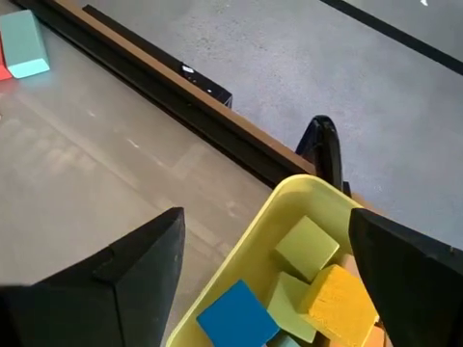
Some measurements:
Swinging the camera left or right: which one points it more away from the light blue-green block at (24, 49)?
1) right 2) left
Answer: 1)
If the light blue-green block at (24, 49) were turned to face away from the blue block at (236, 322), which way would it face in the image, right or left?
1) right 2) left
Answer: 2)
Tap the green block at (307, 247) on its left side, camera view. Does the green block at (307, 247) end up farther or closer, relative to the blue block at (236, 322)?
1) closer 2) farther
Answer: 2)
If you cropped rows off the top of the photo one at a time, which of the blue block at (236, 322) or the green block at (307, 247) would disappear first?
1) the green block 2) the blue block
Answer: 1)
